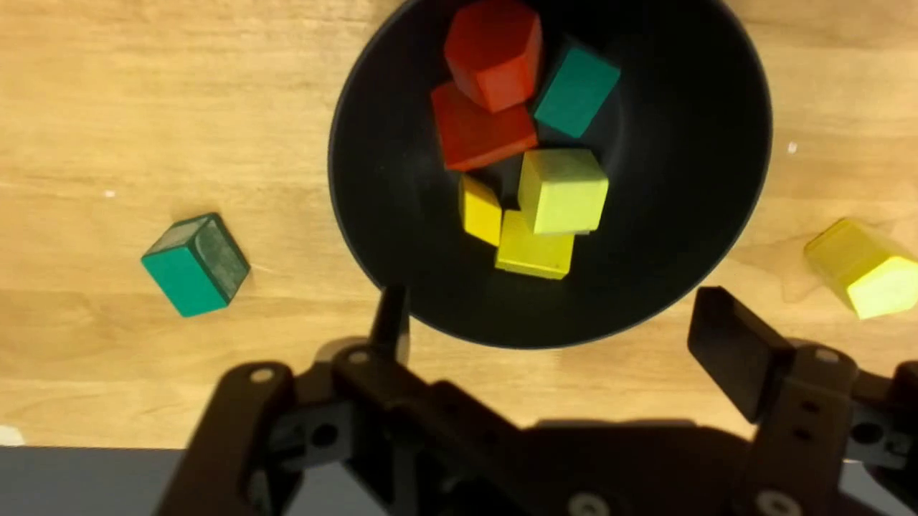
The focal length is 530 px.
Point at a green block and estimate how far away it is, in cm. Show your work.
Pixel: (196, 264)
Edge pixels: (171, 226), (227, 305)
Apparent span = √((227 - 171)² + (305 - 226)²) = 97 px
Actual span ≈ 5.1 cm
Distance = focal length × actual span / apparent span = 530 × 5.1 / 97 = 27.9 cm
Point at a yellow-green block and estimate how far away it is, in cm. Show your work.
Pixel: (562, 192)
Edge pixels: (562, 149), (562, 233)
Apparent span = 233 - 149 = 84 px
Actual span ≈ 4.1 cm
Distance = focal length × actual span / apparent span = 530 × 4.1 / 84 = 25.9 cm
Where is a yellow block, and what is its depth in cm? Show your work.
Pixel: (533, 255)
Edge pixels: (501, 239), (572, 252)
Apparent span = √((572 - 501)² + (252 - 239)²) = 72 px
Actual span ≈ 3.5 cm
Distance = focal length × actual span / apparent span = 530 × 3.5 / 72 = 25.8 cm
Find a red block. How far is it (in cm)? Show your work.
Pixel: (492, 49)
Edge pixels: (445, 56), (540, 56)
Apparent span = 540 - 445 = 95 px
Actual span ≈ 3.7 cm
Distance = focal length × actual span / apparent span = 530 × 3.7 / 95 = 20.6 cm
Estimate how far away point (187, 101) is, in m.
0.253
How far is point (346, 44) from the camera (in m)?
0.239
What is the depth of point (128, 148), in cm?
26.6
